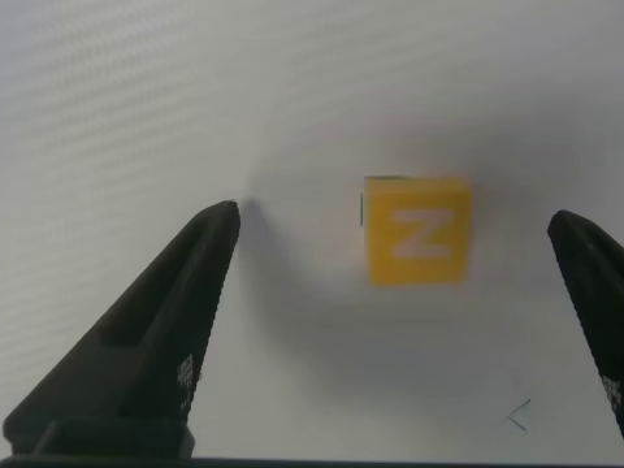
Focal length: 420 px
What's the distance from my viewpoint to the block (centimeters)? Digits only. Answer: 11.7
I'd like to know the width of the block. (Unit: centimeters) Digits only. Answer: 2.9
